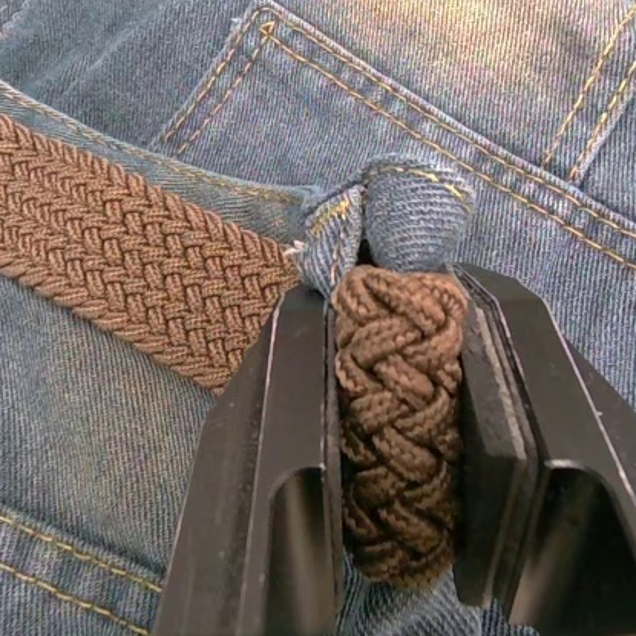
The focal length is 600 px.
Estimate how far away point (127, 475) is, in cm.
9.9
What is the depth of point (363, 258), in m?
0.083
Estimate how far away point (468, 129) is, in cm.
11.6
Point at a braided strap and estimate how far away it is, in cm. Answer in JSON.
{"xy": [399, 321], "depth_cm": 7.0}
